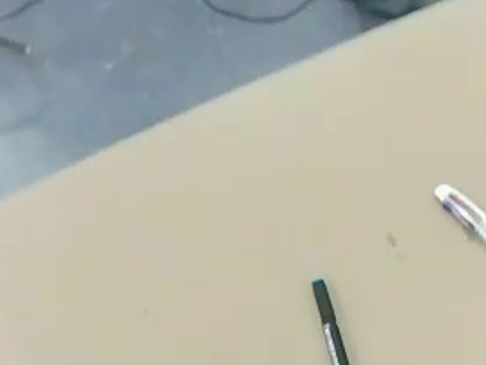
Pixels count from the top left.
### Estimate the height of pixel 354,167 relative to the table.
It's 0.000 meters up.

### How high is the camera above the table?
The camera is at 0.458 meters.

